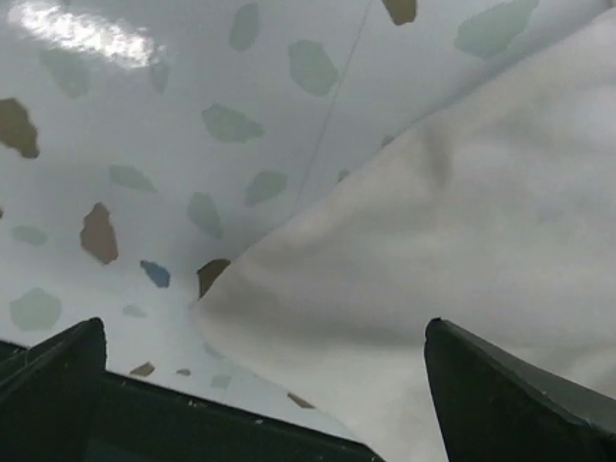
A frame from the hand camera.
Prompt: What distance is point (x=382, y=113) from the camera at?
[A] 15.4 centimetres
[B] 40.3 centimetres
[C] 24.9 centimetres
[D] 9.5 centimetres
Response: A

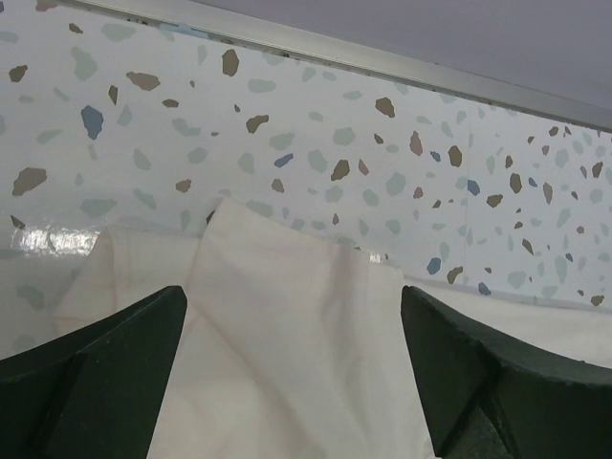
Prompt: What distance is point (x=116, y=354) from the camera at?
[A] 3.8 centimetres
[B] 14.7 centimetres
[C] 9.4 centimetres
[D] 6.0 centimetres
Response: C

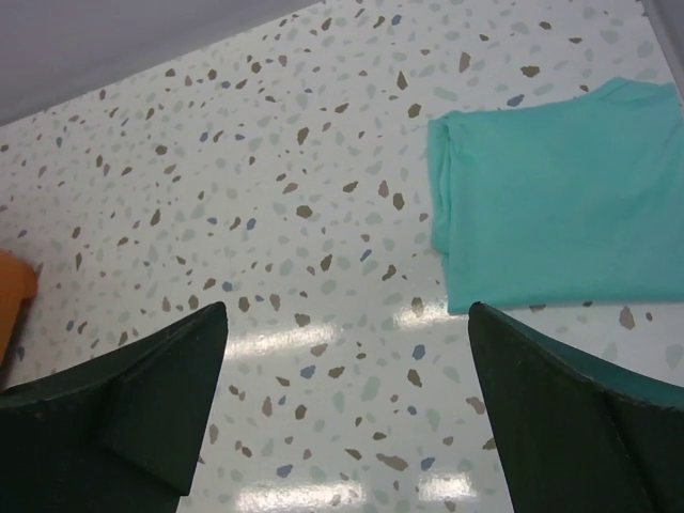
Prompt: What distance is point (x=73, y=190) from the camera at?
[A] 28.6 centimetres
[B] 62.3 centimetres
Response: B

